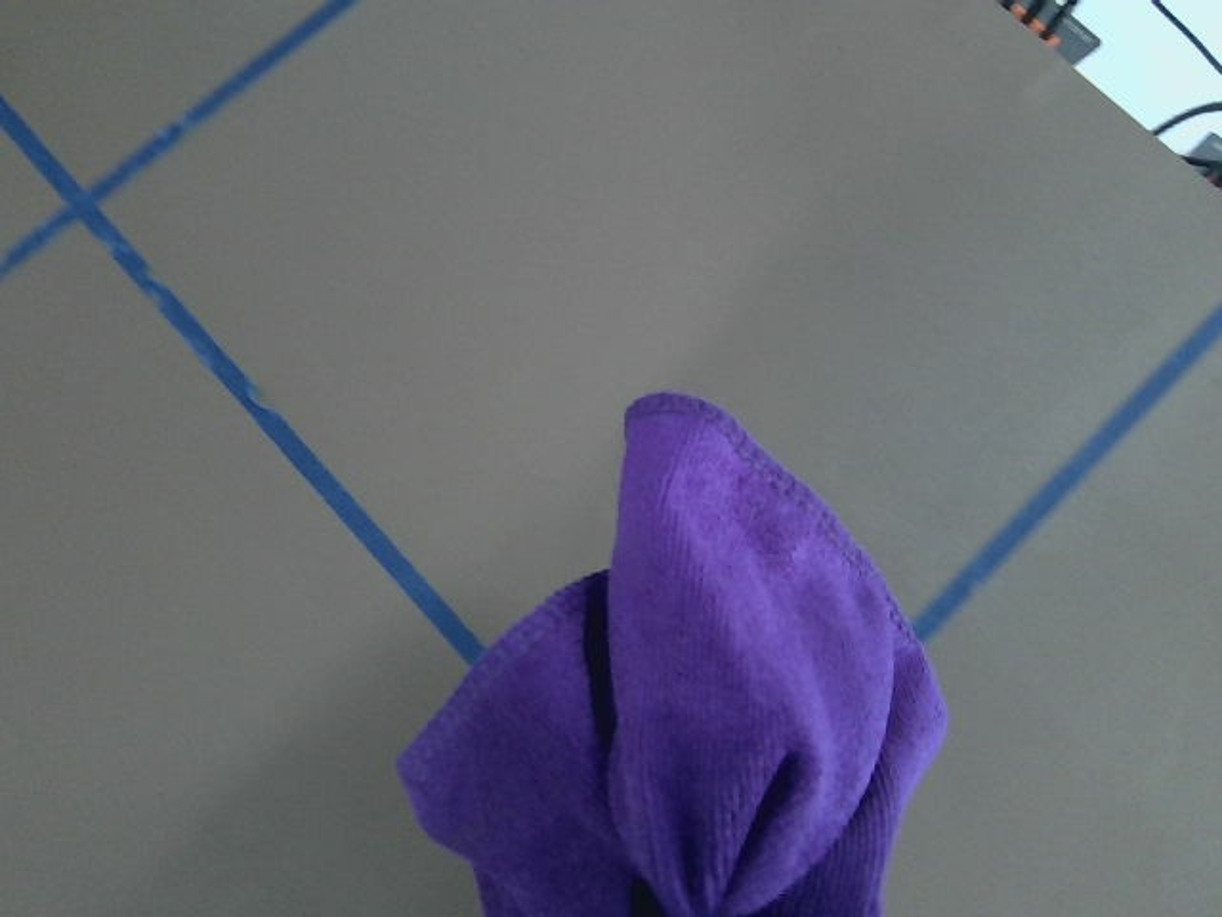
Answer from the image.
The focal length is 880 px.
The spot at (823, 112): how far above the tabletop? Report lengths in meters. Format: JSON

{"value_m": 0.000}

